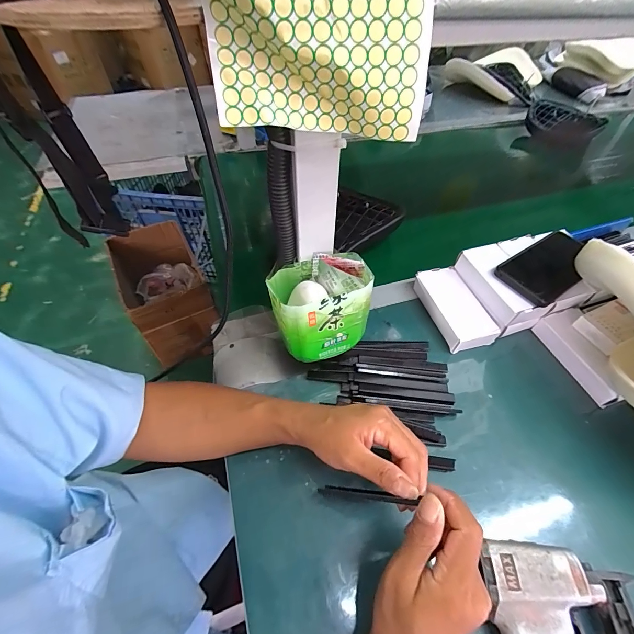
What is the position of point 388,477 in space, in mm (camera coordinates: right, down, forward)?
(57, 126, 256)

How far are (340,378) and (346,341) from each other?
0.058 metres

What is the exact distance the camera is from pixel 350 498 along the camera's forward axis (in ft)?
1.068

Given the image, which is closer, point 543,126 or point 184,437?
point 184,437

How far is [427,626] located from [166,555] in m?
0.328

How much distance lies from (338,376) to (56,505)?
27.8 cm

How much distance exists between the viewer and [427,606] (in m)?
0.205

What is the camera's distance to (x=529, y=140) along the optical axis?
997 mm

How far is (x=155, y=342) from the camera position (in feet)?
3.572

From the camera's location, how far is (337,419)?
0.946 ft

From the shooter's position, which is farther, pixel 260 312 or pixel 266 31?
pixel 260 312

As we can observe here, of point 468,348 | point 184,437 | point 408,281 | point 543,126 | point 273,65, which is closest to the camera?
point 273,65

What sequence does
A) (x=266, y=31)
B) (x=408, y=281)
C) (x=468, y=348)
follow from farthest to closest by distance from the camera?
(x=408, y=281), (x=468, y=348), (x=266, y=31)

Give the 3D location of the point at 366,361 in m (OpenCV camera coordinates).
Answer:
(0.064, 0.056, 0.411)

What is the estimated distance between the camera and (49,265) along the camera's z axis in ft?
5.293

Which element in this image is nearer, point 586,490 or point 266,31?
point 266,31

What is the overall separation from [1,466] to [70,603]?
118 mm

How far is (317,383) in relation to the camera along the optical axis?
1.314 feet

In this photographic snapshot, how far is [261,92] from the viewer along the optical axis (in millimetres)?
211

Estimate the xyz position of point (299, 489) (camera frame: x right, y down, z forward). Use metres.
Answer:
(-0.017, 0.176, 0.334)

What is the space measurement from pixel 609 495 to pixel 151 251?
1411 mm

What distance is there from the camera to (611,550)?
0.302 meters

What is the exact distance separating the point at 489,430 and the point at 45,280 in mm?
1958
